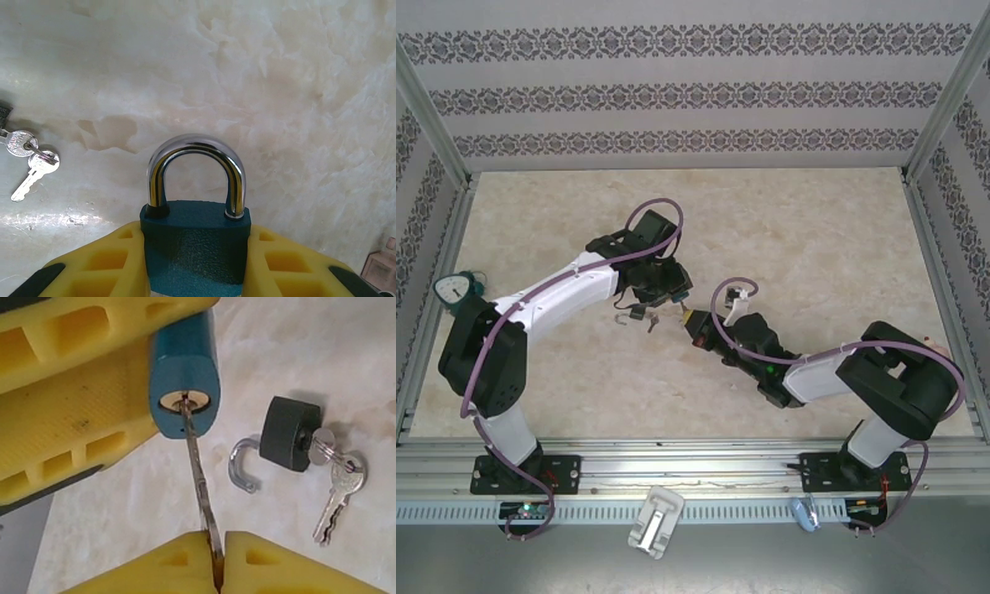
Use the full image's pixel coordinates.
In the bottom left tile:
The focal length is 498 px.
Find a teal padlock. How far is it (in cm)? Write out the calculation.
Location: (183, 368)
Opposite edges: (150, 378), (217, 373)
Size in the image = sqrt((217 - 150)^2 + (378 - 373)^2) = 67 px
Physical size: about 1.3 cm
Distance from the camera = focal length * physical size / size in the image = 498 * 1.3 / 67 = 9.7 cm
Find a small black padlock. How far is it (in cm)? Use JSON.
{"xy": [293, 433], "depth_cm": 22.5}
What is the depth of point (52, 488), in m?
0.128
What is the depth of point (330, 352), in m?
0.241
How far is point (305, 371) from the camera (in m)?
0.253
